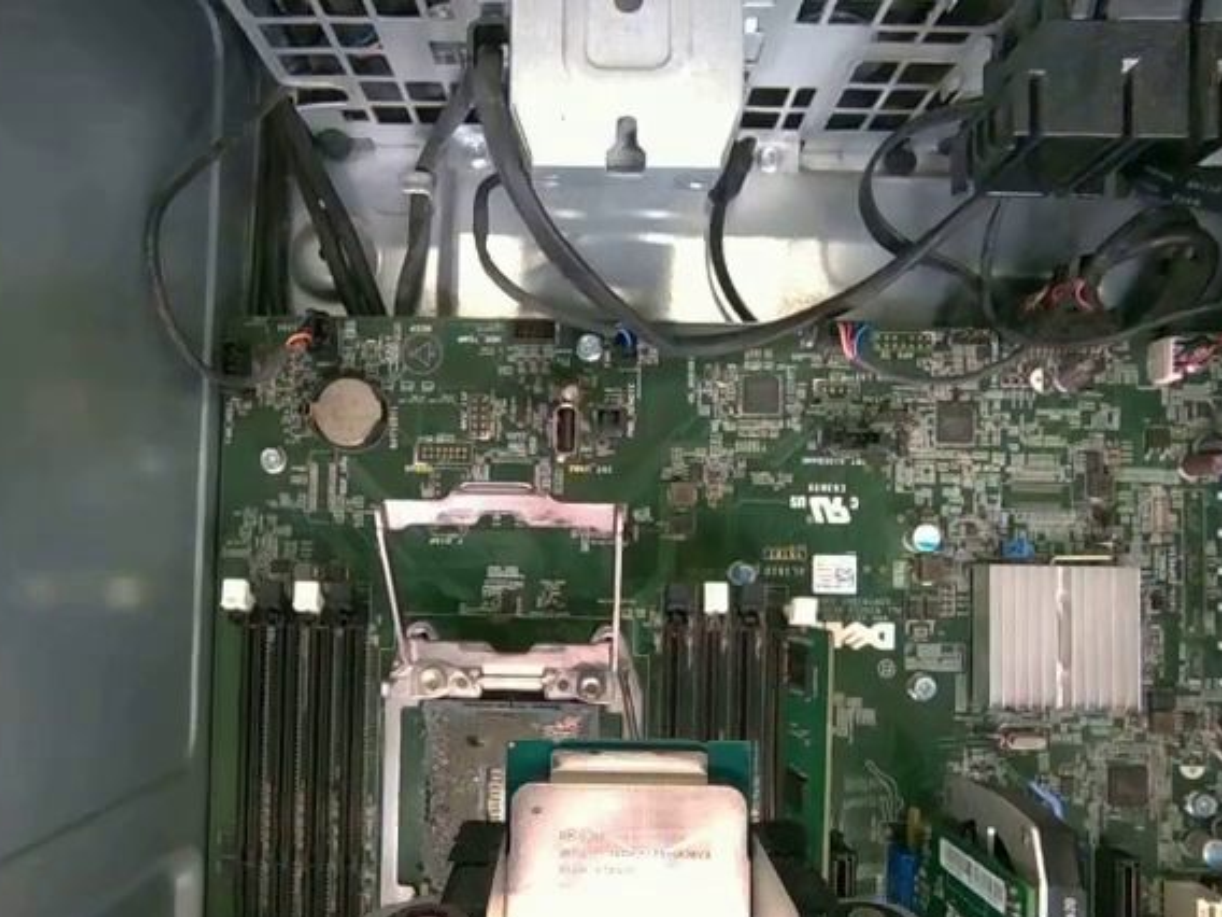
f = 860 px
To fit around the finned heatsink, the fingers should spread 5 centimeters.
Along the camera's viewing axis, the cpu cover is 25 centimeters out.
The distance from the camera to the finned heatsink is 24 centimeters.
